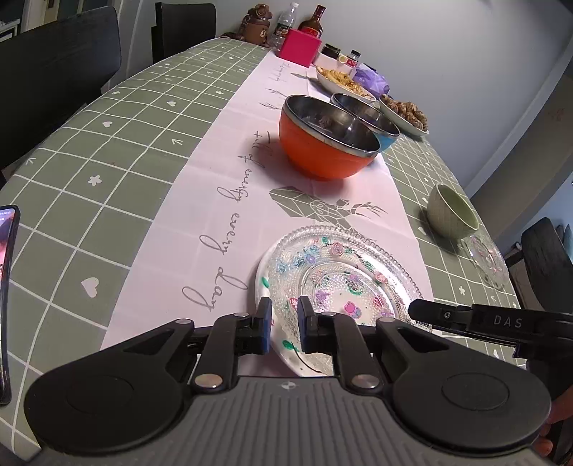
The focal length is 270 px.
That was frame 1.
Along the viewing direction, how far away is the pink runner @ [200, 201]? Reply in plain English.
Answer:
Its depth is about 228 millimeters.
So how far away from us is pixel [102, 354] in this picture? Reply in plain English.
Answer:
The depth is 61 millimeters.
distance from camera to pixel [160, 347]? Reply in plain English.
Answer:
The camera is 78 millimeters from pixel [160, 347].
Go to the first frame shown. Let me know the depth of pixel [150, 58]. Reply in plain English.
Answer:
Approximately 895 millimeters.
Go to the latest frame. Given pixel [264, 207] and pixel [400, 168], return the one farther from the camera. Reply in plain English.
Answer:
Probably pixel [400, 168].
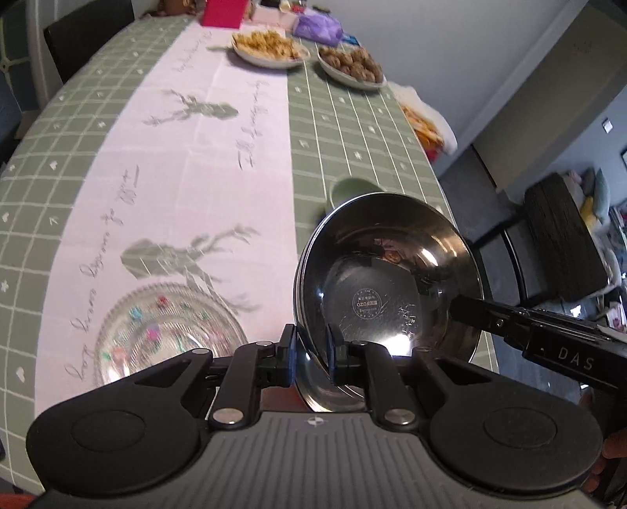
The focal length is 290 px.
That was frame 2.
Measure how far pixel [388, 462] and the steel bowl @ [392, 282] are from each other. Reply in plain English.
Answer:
~151 millimeters
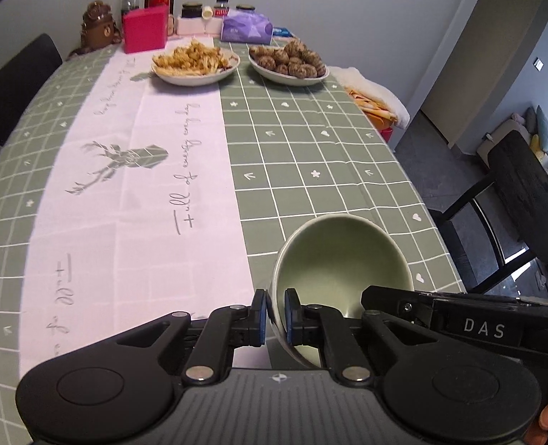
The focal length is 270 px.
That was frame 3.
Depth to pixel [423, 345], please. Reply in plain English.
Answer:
Roughly 63 millimeters.
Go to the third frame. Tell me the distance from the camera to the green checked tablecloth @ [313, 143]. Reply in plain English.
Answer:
It's about 428 millimeters away.
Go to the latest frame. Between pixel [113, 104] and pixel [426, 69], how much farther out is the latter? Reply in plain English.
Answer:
The gap is 658 millimeters.
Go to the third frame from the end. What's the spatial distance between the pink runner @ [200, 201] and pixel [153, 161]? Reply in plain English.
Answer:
My estimate is 72 millimeters.
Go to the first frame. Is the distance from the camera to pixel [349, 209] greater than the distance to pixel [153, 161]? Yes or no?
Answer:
Yes.
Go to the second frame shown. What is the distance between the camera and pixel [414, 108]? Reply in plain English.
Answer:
Approximately 951 millimeters.
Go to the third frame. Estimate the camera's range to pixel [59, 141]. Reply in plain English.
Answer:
Roughly 342 millimeters.
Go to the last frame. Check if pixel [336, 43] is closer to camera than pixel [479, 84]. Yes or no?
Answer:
Yes.
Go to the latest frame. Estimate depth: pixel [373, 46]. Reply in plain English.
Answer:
Pixel [373, 46] sits about 944 millimeters away.
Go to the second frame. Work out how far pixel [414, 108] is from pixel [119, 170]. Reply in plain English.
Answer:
Estimated: 1008 millimeters.
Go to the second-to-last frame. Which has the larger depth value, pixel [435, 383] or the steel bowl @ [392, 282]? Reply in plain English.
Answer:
The farther one is the steel bowl @ [392, 282].
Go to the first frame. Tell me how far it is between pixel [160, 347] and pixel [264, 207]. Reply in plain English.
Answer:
The distance is about 189 millimeters.
